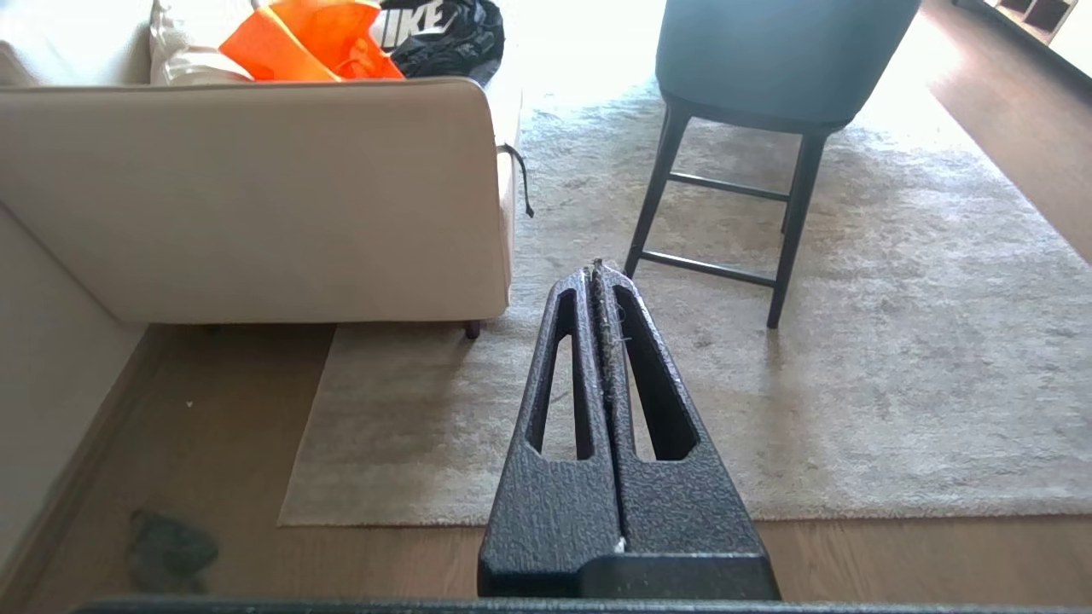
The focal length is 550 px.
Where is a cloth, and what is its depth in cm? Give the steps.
Location: (165, 550)
Endpoints: (128, 549), (218, 557)
Span in the image = sqrt((218 - 128)^2 + (557 - 549)^2) = 90 px
Actual span ≈ 17.0 cm
Depth = focal length * actual span / span in the image = 550 * 17.0 / 90 = 103.9 cm
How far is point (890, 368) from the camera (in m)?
1.245
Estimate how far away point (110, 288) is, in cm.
107.7
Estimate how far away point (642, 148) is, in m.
1.798
